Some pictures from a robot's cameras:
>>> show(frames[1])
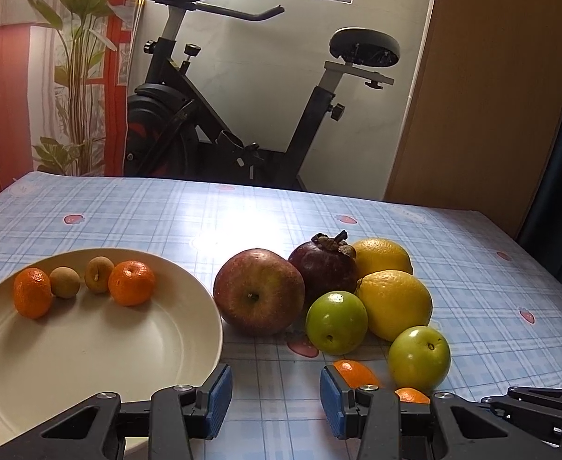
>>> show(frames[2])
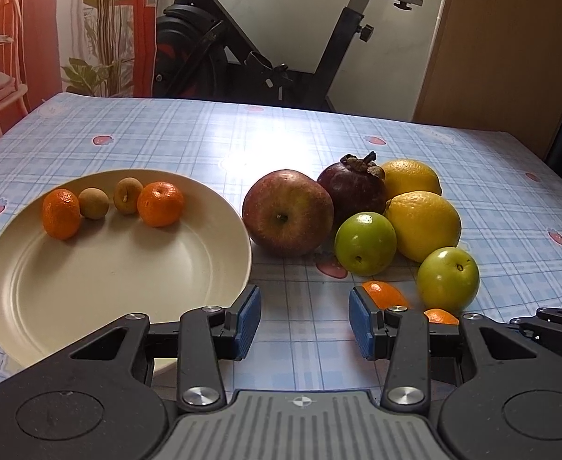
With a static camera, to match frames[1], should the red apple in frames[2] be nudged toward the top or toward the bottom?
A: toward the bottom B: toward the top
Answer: A
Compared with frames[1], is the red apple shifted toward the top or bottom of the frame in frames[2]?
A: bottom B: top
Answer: B
